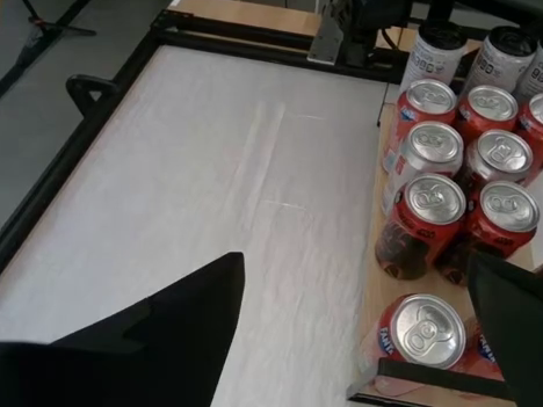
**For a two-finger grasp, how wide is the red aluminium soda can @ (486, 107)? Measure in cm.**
Around 6.7 cm, I'd say.

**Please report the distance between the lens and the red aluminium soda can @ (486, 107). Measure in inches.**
Estimated at 16.0 in.

